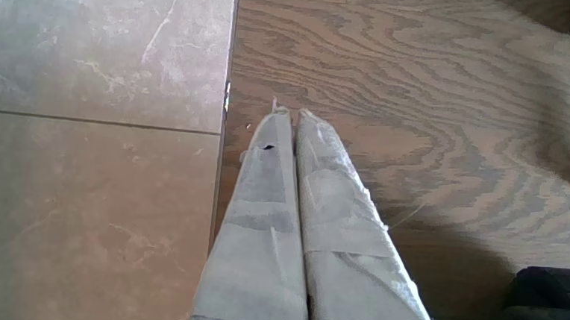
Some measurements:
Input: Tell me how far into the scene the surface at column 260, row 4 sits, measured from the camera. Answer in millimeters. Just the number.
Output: 578
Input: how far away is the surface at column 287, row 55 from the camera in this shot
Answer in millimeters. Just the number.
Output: 584
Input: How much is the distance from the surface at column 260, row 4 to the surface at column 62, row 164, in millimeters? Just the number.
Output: 311
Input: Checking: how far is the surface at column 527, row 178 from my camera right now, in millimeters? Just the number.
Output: 610
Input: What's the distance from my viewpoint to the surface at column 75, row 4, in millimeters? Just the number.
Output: 561
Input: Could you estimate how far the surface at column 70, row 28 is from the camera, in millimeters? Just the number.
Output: 562
